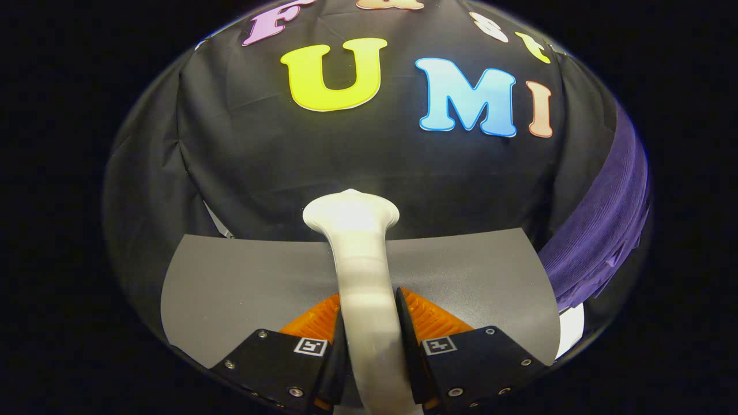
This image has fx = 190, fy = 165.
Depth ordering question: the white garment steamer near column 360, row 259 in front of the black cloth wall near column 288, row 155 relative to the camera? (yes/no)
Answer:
Yes.
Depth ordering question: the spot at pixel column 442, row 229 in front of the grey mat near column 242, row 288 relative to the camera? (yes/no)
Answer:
No.
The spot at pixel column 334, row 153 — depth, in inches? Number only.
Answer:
23.0
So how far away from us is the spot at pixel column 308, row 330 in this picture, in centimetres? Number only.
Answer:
8.3
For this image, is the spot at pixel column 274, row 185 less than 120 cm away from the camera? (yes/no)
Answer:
Yes.
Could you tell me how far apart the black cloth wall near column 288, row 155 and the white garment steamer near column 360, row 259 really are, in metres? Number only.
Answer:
0.567
